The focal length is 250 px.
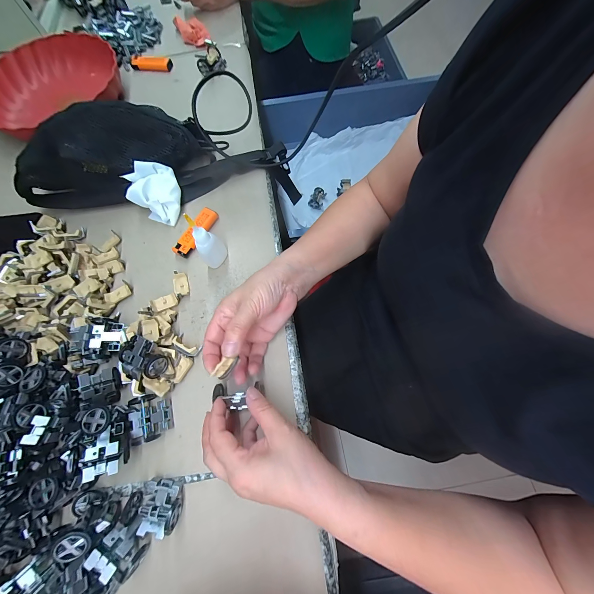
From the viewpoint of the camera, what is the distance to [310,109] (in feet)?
2.251

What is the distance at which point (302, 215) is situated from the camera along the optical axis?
2.201 ft

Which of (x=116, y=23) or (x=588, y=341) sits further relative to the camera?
(x=116, y=23)

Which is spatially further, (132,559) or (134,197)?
(134,197)

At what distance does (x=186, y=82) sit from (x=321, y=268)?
0.504 m

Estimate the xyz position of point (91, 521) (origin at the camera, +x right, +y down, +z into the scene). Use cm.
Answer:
(-19.9, 21.7, 24.4)

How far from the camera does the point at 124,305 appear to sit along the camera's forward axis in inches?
13.42

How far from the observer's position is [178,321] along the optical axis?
32.7cm

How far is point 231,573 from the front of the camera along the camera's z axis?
0.248 meters

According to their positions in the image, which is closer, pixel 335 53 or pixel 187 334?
pixel 187 334

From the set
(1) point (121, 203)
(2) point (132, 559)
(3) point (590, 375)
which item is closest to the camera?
(3) point (590, 375)

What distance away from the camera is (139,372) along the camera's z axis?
0.283m

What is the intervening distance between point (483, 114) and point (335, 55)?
0.766m

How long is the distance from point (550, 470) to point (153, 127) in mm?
539

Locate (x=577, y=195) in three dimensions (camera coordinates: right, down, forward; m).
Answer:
(0.144, -0.052, 0.129)

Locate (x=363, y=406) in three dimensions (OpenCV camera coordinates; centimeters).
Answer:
(11.1, 18.1, 41.8)

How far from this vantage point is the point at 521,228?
0.508 ft

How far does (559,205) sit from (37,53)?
870 mm

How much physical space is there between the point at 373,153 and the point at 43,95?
78.2 cm

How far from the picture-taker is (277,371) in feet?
0.984

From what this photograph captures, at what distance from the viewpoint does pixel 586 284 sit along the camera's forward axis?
131 millimetres

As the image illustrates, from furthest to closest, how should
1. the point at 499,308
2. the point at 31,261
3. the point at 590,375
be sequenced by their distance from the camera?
the point at 31,261 > the point at 499,308 > the point at 590,375

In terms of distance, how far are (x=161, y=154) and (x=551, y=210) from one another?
17.00 inches
